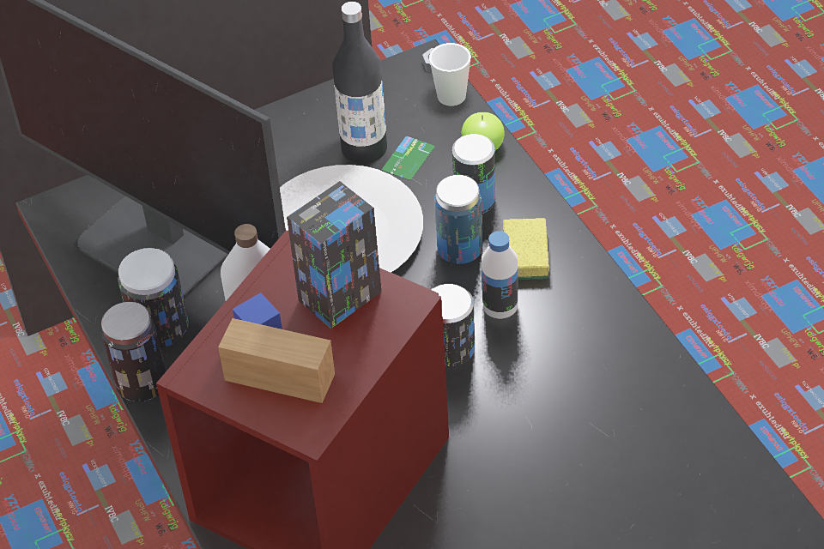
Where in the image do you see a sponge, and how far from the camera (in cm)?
(529, 246), 291.5 cm

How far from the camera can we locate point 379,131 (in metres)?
3.05

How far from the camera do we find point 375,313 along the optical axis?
2.47m

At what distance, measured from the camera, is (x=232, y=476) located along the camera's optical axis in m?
2.68

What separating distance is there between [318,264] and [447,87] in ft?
2.72

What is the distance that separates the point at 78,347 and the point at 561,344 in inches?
49.38

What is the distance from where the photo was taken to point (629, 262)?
3799mm

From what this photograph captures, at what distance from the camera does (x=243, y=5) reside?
342.6 centimetres

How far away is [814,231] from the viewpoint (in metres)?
3.83

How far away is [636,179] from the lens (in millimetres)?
3946

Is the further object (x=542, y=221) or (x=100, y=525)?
(x=100, y=525)

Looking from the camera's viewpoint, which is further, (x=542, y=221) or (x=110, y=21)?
(x=110, y=21)

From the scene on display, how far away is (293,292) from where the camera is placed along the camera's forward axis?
250.2cm

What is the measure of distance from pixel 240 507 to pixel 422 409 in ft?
0.97

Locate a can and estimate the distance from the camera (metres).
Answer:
(476,165), 2.914 metres

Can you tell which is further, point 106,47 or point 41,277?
point 41,277

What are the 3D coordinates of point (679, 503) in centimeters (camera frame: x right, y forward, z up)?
(37.1, 263.1, -31.9)

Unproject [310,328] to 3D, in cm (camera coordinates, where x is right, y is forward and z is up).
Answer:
(-13.2, 246.0, -7.1)

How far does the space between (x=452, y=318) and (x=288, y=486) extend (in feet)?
1.10
